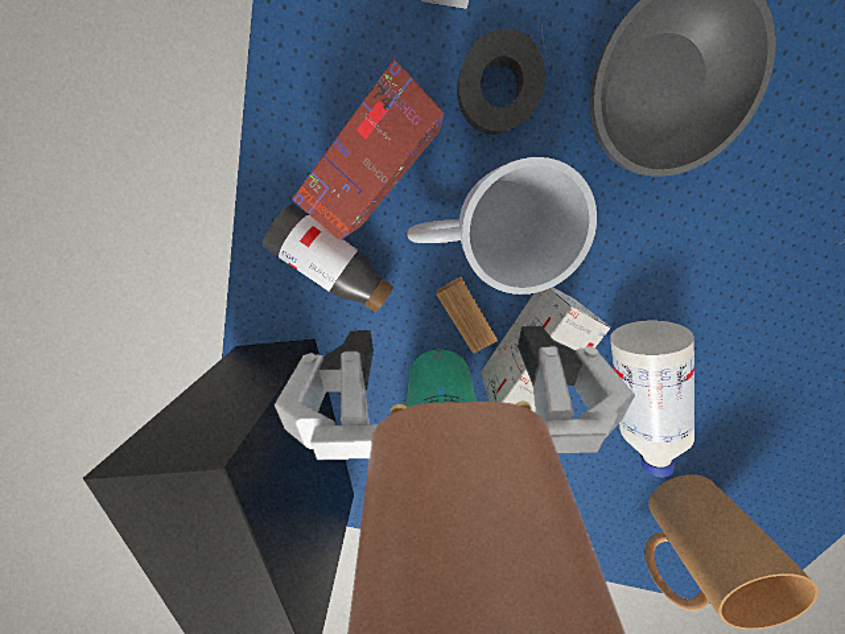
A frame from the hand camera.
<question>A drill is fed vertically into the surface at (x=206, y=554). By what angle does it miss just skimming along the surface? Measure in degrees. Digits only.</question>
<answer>90</answer>
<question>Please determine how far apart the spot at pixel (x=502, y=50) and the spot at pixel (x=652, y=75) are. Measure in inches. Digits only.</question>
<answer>4.7</answer>
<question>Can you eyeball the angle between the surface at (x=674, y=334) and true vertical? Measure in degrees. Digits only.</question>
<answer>0</answer>
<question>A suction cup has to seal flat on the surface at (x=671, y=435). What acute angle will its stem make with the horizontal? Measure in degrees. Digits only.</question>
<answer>83</answer>
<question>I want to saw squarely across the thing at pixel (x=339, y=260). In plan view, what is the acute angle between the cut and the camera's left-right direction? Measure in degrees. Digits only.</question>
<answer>54</answer>
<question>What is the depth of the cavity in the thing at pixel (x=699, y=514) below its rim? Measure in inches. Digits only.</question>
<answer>4.4</answer>
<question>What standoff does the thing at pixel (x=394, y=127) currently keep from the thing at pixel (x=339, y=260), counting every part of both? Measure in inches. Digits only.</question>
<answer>0.6</answer>
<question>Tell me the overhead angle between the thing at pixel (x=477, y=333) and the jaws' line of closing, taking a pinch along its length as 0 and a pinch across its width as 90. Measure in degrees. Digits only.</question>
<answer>60</answer>
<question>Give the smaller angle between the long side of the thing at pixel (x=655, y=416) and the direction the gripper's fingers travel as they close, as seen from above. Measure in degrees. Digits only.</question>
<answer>74</answer>
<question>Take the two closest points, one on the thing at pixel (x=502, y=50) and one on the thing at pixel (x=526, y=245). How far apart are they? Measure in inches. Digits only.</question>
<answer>1.1</answer>
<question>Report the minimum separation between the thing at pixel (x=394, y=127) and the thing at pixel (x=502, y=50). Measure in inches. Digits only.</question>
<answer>0.9</answer>
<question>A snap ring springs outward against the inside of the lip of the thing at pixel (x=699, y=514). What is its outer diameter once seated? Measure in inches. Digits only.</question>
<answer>3.4</answer>
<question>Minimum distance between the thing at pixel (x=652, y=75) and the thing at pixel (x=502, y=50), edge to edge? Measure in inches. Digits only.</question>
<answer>1.3</answer>
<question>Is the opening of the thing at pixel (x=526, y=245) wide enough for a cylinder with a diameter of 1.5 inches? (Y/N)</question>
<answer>Y</answer>
